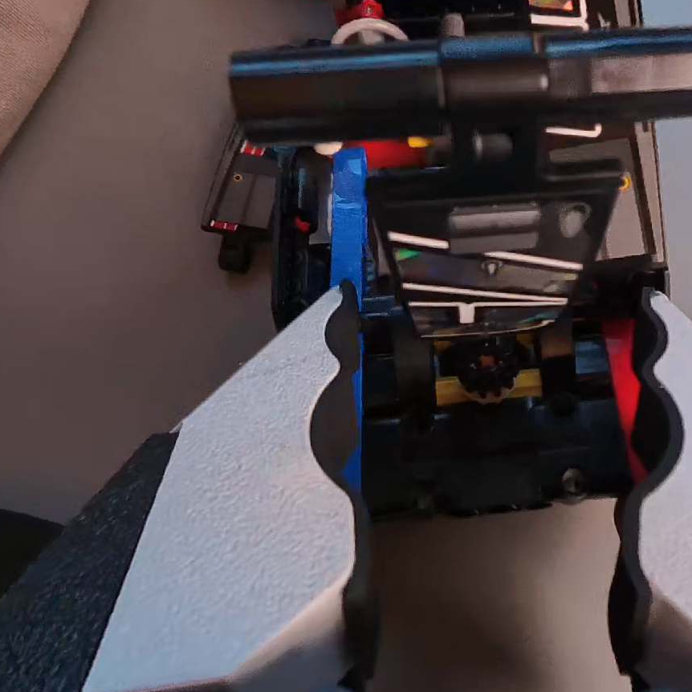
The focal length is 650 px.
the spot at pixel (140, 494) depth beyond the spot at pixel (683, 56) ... 20 mm.
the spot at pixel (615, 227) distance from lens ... 125 mm.
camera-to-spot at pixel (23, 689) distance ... 70 mm.
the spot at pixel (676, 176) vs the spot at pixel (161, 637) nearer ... The spot at pixel (161, 637).
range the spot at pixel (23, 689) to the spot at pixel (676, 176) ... 221 mm.
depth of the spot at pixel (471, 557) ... 171 mm.
